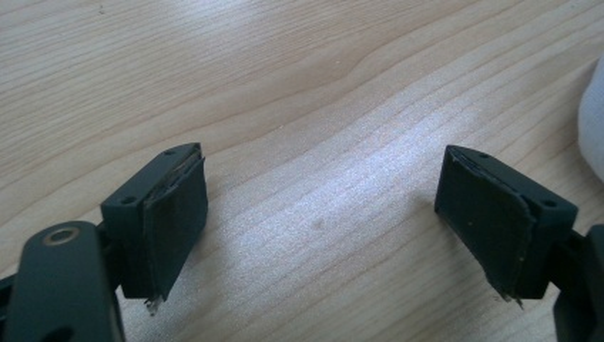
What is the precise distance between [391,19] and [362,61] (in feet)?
0.10

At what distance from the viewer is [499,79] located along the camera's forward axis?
130 millimetres

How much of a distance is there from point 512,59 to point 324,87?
85 mm

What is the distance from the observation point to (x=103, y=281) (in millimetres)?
49

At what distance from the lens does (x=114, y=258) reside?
2.40 inches

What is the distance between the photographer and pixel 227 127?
0.12m

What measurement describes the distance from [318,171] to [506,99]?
85 millimetres

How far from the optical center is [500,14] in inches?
5.75

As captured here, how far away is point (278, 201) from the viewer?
0.11 metres

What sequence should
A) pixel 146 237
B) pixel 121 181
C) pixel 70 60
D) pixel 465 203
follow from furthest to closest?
pixel 70 60 → pixel 121 181 → pixel 465 203 → pixel 146 237

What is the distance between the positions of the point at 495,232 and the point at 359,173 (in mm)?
47

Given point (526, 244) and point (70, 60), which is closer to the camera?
point (526, 244)

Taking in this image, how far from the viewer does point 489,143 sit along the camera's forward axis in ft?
0.39

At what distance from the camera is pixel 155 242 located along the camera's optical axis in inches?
2.54

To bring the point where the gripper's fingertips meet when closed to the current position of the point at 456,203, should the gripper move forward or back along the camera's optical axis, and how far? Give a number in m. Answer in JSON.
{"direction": "back", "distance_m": 0.021}

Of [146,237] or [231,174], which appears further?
[231,174]

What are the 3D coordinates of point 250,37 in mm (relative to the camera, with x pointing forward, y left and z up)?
(137, 23, 59)

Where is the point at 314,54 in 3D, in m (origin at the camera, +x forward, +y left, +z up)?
(0.133, -0.005, 0.050)

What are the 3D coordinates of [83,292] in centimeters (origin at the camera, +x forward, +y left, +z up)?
(4.7, 3.4, -1.9)

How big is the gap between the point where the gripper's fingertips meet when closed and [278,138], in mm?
24

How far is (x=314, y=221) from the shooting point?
4.09 inches

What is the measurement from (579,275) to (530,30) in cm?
12.7

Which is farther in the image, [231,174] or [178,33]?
[178,33]

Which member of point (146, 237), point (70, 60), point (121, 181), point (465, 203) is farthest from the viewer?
point (70, 60)

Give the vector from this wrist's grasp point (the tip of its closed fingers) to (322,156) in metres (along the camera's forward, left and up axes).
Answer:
(0.002, 0.002, 0.008)

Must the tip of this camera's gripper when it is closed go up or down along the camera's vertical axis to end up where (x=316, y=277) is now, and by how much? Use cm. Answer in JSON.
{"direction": "down", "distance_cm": 3.1}
